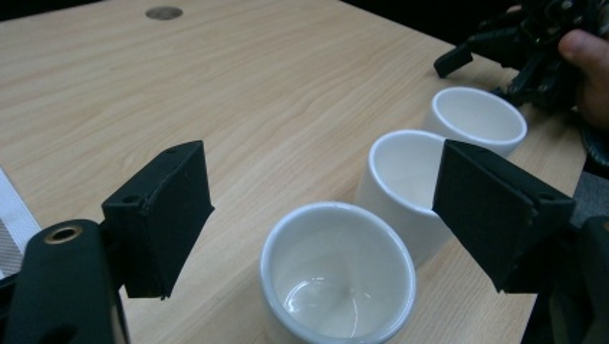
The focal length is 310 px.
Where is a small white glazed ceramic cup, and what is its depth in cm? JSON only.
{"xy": [339, 281], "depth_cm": 18.4}
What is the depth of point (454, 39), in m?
0.597
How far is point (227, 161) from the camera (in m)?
0.255
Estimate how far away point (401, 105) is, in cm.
33.3
